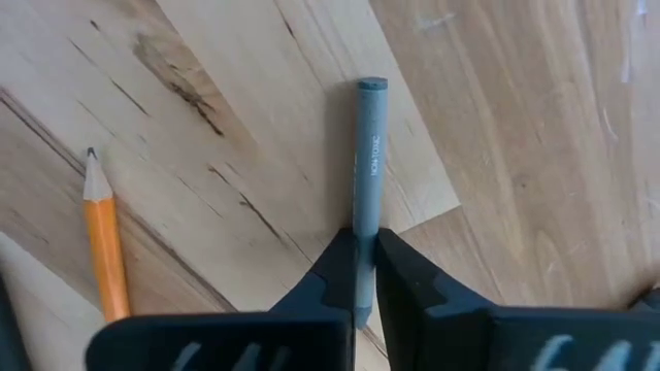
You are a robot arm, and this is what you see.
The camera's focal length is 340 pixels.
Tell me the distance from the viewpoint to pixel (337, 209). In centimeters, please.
About 10.4 cm
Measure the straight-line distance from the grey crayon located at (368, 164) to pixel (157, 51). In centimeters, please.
About 6.1 cm
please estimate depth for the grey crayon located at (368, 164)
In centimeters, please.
About 9.3 cm
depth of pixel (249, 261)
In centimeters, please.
About 11.2 cm
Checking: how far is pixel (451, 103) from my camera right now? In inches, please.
About 3.6 in
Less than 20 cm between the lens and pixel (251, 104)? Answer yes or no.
Yes
